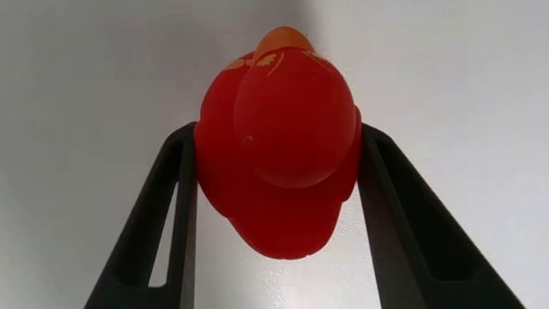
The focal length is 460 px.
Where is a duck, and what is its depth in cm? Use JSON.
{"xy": [283, 141], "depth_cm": 11.0}
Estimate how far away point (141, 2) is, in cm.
14.2
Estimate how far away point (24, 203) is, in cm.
14.6
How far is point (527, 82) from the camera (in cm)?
16.5
